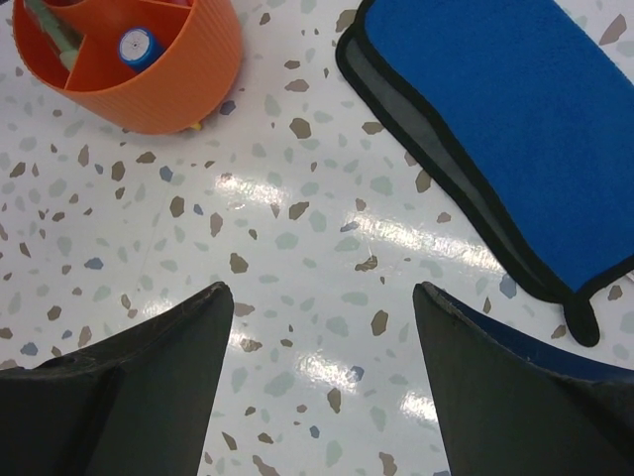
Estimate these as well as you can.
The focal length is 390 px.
- How far is the surface at column 276, row 62 from me, looking through this camera? Answer in a sentence.
- The depth is 343 millimeters.
- what depth is the surface at column 63, row 174 at
Tell me briefly.
- Roughly 371 millimeters from the viewpoint.
- From this vantage point, how far off is the surface at column 394, row 416? Tell me briefly.
- Estimated at 303 millimeters.
- Tell me how far into the scene the surface at column 184, row 381 sits, measured from the camera. Answer in a sentence.
- I'd estimate 102 millimeters.
- Need the closer of the surface at column 515, row 73 and the surface at column 68, row 204 to the camera. Answer in a sentence.
- The surface at column 515, row 73 is the nearer one.
- What's the camera depth reading for the surface at column 404, row 111? Tell me briefly.
- Approximately 316 millimeters.
